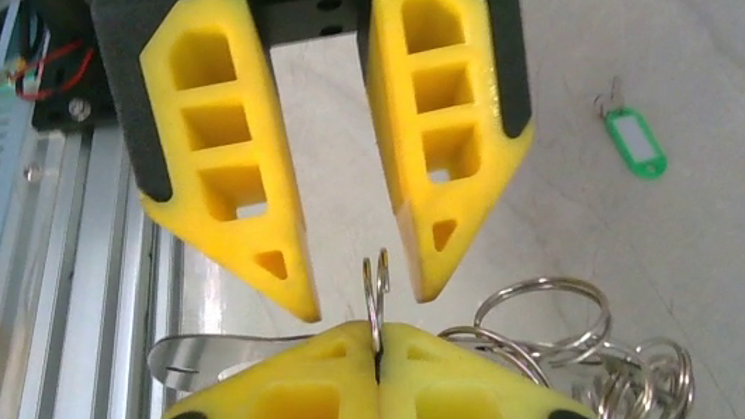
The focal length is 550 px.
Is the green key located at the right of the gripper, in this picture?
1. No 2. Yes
2
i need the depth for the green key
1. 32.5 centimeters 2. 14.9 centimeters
1
